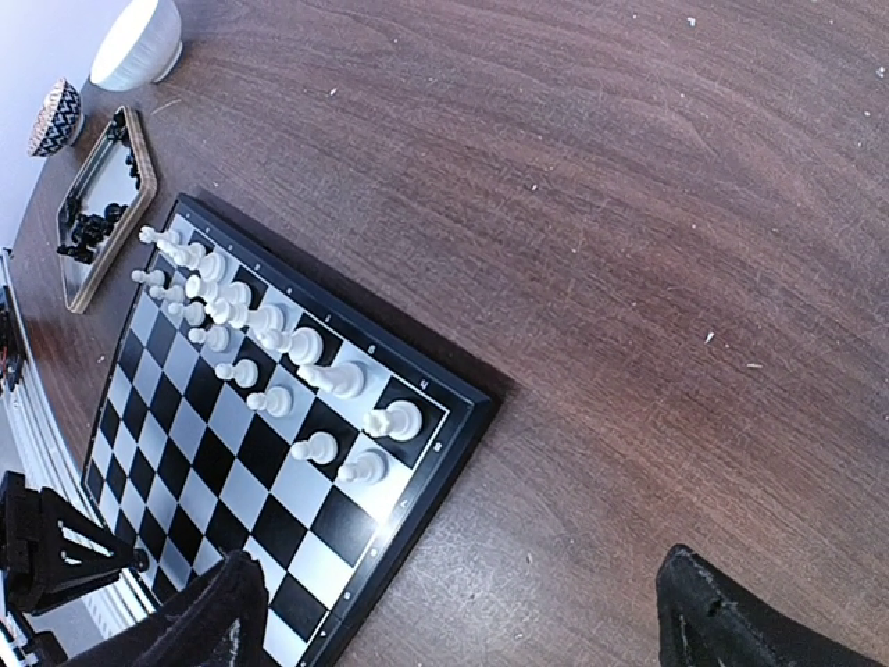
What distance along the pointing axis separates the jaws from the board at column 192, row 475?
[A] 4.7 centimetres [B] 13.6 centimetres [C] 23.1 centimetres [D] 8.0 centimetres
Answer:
[B] 13.6 centimetres
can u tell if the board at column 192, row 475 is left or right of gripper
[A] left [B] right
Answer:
[A] left
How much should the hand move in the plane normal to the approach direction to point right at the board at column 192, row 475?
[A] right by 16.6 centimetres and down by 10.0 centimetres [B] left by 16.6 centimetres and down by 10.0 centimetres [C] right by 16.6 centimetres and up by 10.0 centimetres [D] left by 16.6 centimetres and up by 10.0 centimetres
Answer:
[B] left by 16.6 centimetres and down by 10.0 centimetres
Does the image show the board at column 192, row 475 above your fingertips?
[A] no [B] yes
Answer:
[B] yes
